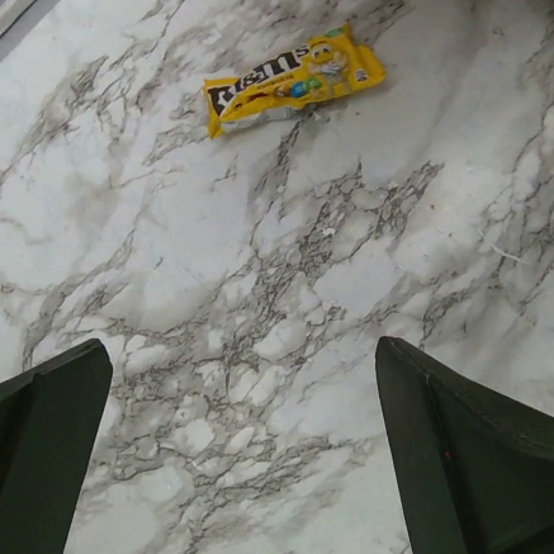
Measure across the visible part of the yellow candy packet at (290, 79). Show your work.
Actual size ~ 11.9 cm
Opposite edges: (209, 109), (371, 50)
Size in pixels = sqrt((371 - 209)**2 + (109 - 50)**2) = 172 px
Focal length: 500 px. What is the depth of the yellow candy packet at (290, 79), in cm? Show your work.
Depth = focal length * actual size / size in pixels = 500 * 11.9 / 172 = 34.6 cm
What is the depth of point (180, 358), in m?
0.363
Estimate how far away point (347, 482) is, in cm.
33.3
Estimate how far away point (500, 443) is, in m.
0.074
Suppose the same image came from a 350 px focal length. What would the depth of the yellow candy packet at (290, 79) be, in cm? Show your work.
Depth = focal length * actual size / size in pixels = 350 * 11.9 / 172 = 24.2 cm
